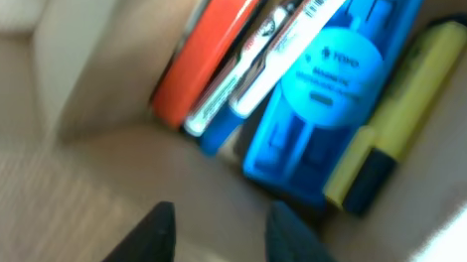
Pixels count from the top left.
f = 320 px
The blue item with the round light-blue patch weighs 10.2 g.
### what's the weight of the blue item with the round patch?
It weighs 10.2 g.

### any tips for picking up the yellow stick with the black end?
Grip across its narrow sides, gently.

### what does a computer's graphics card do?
It renders images and sends them to the display.

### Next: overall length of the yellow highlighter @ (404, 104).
about 11.1 cm

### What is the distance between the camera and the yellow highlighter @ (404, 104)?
about 15.8 cm

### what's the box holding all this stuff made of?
It looks like brown cardboard.

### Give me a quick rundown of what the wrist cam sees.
The camera is looking into an open box with several long, thin items lying side by side, including a red one, some white ones and a yellow one with a black end. A blue item with a round light-blue patch sits among them. The picture is blurry, and two dark gripper fingertips show at the bottom edge.

